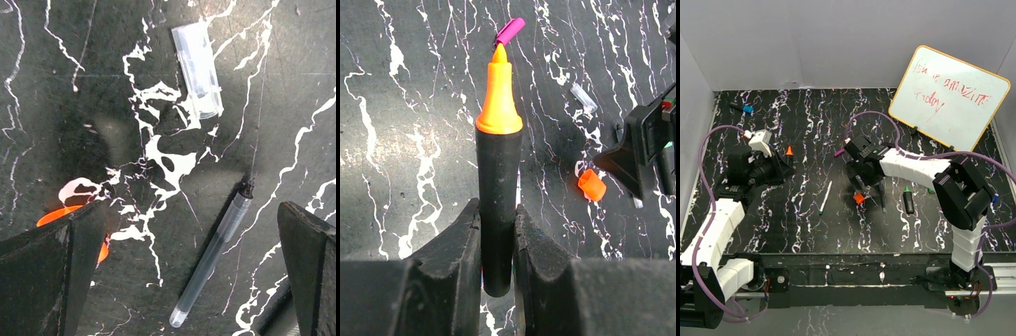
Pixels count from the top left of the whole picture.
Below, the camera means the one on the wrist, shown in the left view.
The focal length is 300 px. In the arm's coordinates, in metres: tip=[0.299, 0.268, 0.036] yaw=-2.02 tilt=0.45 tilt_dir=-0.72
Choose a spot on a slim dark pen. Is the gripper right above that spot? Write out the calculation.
Slim dark pen: at (214, 255)
Spot straight below the gripper: (187, 187)
Gap right in the image ≈ 0.014 m
Gap up in the image ≈ -0.045 m
Image right, in the arm's axes = (cos(yaw), sin(yaw)) = (cos(-2.02), sin(-2.02)) = (-0.434, -0.901)
Image up, in the arm's axes = (-sin(yaw), cos(yaw)) = (0.901, -0.434)
Move = gap right × image right + gap up × image up = 0.014 × (-0.434, -0.901) + (-0.045) × (0.901, -0.434) = (-0.047, 0.007) m
New position = tip + move = (0.299, 0.268) + (-0.047, 0.007) = (0.252, 0.275) m
Length of the move = √((-0.047)² + 0.007²) = 0.048 m
Lined up (within 0.02 m)? 0.048 ≥ 0.02, so no
